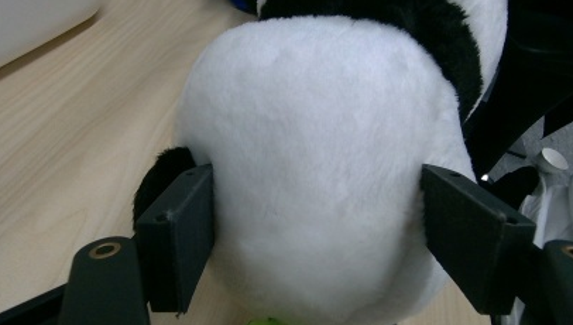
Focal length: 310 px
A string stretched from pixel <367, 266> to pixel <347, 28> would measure 3 inches.
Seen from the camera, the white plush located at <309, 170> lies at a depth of 3 inches.
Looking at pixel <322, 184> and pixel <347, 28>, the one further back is pixel <347, 28>.
